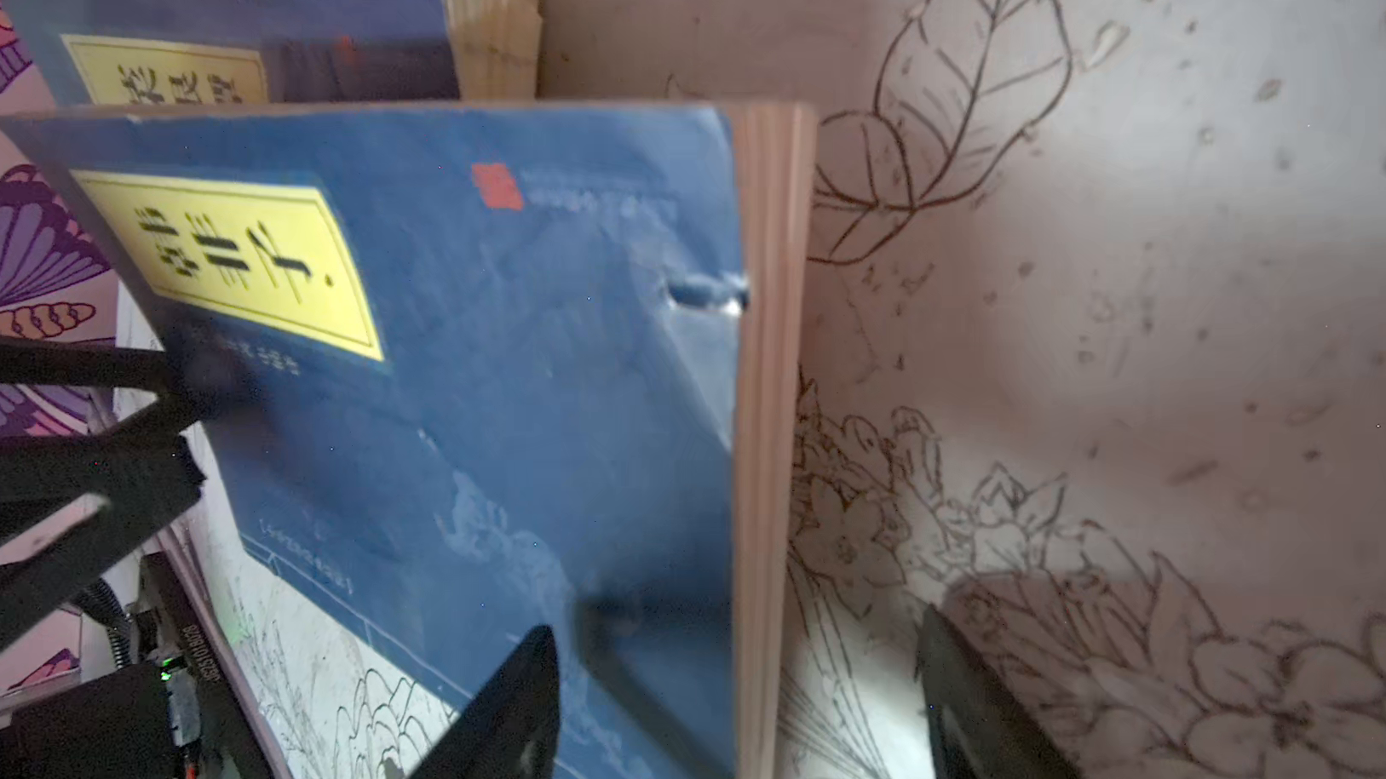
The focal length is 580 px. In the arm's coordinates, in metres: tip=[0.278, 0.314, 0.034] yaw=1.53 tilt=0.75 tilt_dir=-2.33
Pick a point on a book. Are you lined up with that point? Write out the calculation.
Book: at (509, 363)
Spot straight below the gripper: (730, 659)
Offset right in the picture ~ -0.019 m
Offset up in the picture ~ 0.046 m
Picture right, in the arm's axes = (cos(yaw), sin(yaw)) = (cos(1.53), sin(1.53)) = (0.041, 0.999)
Picture up, in the arm's axes = (-sin(yaw), cos(yaw)) = (-0.999, 0.041)
Move = offset right * picture right + offset up * picture up = -0.019 * (0.041, 0.999) + 0.046 * (-0.999, 0.041) = (-0.047, -0.017) m
Target = tip + move = (0.278, 0.314) + (-0.047, -0.017) = (0.231, 0.297) m
Length of the move = sqrt((-0.047)**2 + (-0.017)**2) = 0.050 m
Lined up (within 0.02 m)? 0.050 >= 0.02, so no
